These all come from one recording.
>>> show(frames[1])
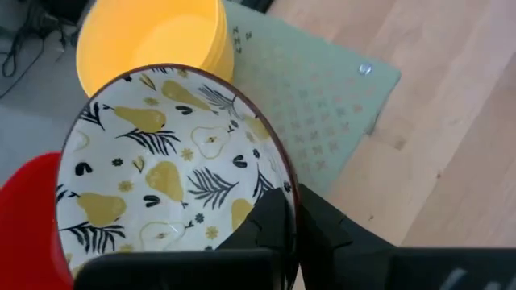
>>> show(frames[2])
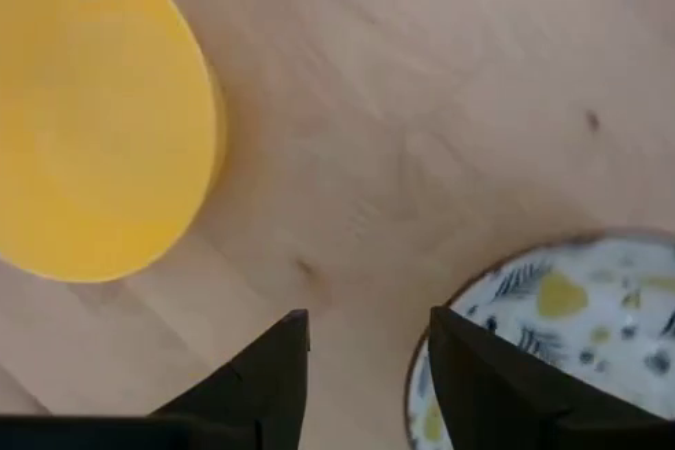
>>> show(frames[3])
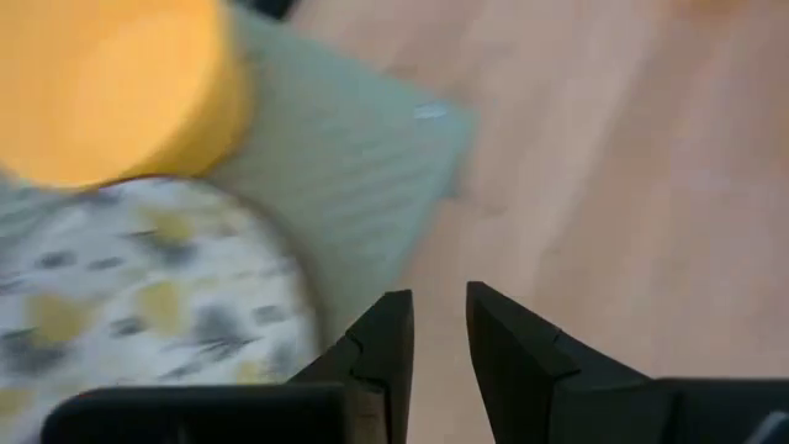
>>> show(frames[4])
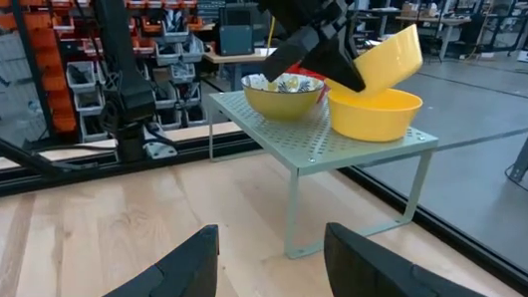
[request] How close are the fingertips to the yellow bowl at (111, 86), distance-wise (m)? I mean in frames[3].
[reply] 0.171 m
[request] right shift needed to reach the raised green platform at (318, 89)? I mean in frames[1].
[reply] yes
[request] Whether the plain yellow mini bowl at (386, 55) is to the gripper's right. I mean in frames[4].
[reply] yes
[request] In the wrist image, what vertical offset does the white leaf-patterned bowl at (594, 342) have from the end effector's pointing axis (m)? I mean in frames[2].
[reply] 0.044 m down
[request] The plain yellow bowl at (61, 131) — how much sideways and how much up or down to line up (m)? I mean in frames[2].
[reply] 0.131 m to the left; 0.035 m up
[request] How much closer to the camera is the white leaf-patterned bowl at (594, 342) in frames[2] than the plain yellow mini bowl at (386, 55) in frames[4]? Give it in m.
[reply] 0.167 m
